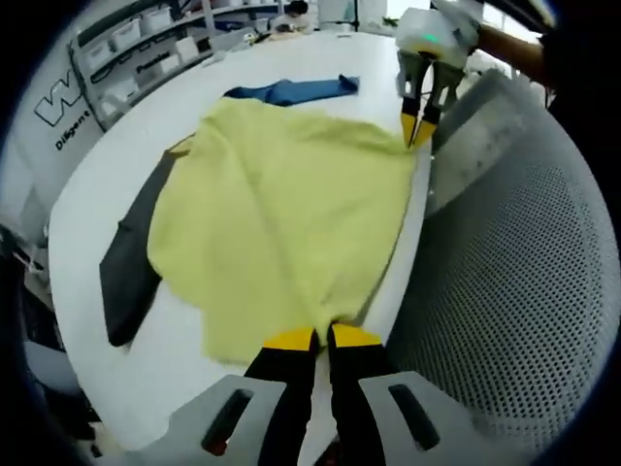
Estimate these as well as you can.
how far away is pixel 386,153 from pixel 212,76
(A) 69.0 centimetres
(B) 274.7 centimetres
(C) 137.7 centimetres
A
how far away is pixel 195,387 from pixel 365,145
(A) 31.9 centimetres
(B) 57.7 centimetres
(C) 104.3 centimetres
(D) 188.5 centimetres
A
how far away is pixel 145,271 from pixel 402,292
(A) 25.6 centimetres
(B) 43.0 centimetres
A
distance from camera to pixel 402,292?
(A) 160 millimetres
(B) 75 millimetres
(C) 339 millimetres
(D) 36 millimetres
A
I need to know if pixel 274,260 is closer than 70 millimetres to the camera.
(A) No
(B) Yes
A
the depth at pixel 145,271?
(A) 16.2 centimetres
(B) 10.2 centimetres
A
